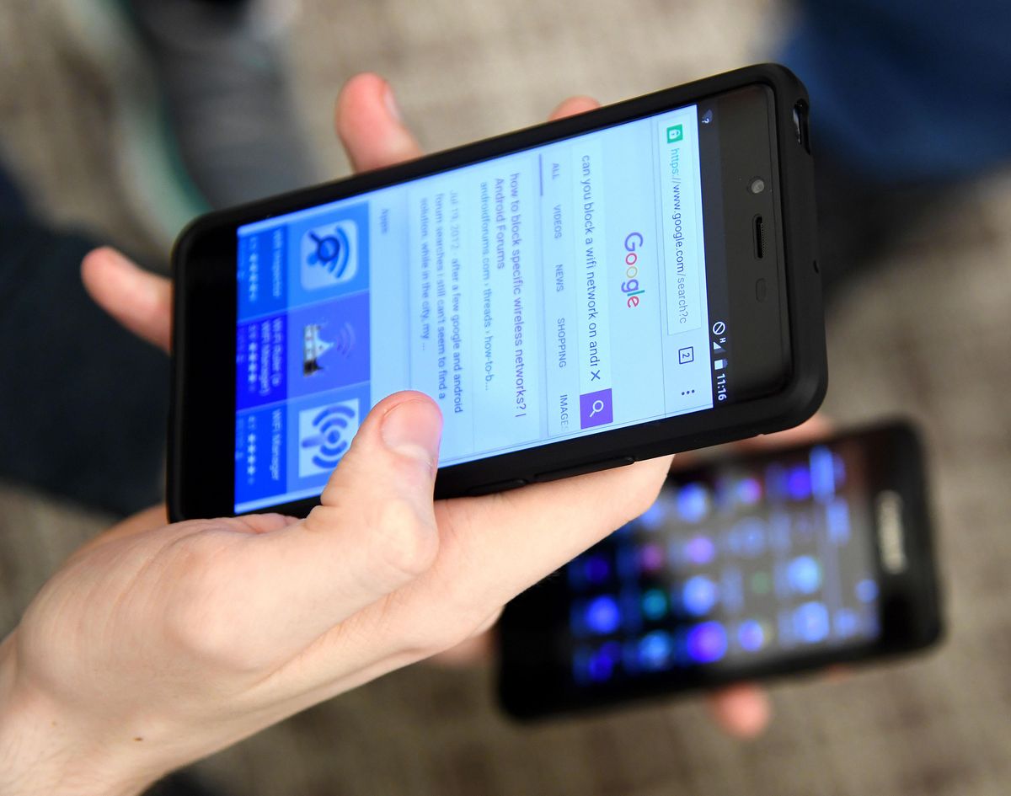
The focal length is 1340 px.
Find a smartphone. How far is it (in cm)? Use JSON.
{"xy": [511, 302], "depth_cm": 30.1}
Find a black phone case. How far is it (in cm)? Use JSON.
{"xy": [582, 447], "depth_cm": 28.5}
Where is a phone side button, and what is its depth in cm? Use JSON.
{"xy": [585, 469], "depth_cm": 28.5}
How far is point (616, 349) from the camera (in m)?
0.290
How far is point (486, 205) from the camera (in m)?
0.311
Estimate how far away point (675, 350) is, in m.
0.285
